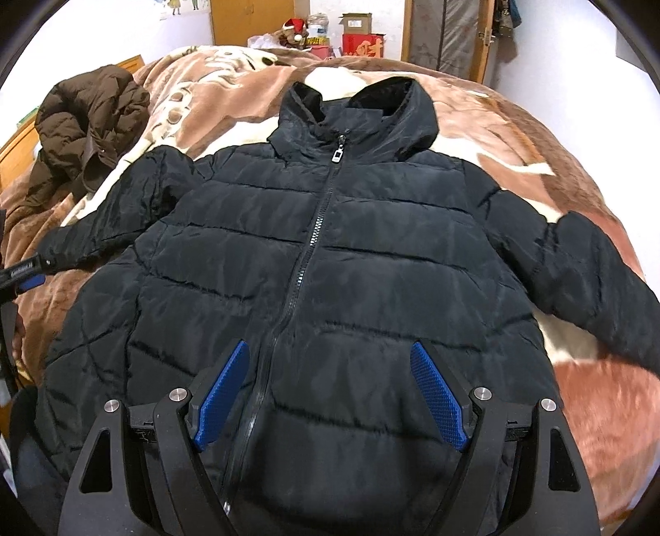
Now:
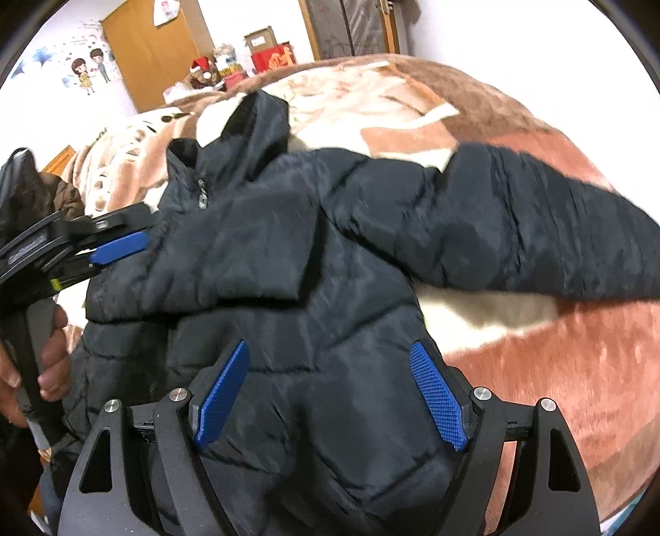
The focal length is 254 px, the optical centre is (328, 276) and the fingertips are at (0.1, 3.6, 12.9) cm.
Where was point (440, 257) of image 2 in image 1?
[557, 290]
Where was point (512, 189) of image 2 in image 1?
[601, 260]
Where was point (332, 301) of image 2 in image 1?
[488, 297]
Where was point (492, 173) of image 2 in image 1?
[591, 243]
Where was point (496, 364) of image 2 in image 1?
[565, 378]
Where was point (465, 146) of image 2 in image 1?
[571, 212]
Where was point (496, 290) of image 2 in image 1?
[578, 326]
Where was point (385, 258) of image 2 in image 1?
[518, 276]
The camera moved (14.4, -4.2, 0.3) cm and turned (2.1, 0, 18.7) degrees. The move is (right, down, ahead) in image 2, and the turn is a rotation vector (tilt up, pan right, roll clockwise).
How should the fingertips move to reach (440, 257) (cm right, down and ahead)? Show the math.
In image 1: (557, 290)
Lens distortion: too large to triangulate
Estimated depth ≈ 17.9 cm
Right of the camera ≈ 8.5 cm
Down from the camera ≈ -1.4 cm
Offset = (right, down, depth) - fingertips = (8.5, -1.4, 17.9) - (0.1, 3.6, 12.9) = (8.4, -5.0, 5.0) cm
Between the fingers? no
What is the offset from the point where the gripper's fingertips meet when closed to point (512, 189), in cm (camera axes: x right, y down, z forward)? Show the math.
In image 1: (601, 260)
Lens distortion: too large to triangulate
Estimated depth ≈ 16.3 cm
Right of the camera ≈ 15.5 cm
Down from the camera ≈ -7.3 cm
Offset = (right, down, depth) - fingertips = (15.5, -7.3, 16.3) - (0.1, 3.6, 12.9) = (15.4, -10.9, 3.4) cm
Between the fingers? no
